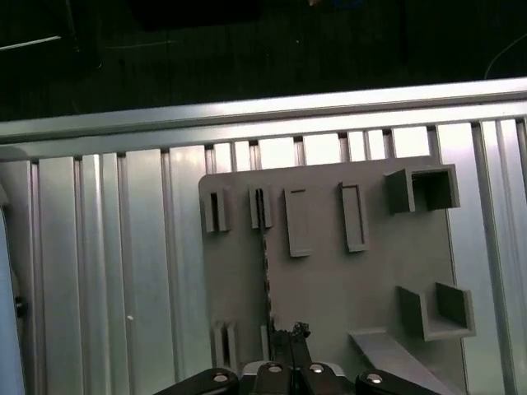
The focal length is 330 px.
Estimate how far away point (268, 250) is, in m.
0.276
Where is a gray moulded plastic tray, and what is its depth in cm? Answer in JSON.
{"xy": [357, 240], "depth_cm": 26.5}
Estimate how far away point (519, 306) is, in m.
0.278
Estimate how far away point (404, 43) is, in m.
1.123
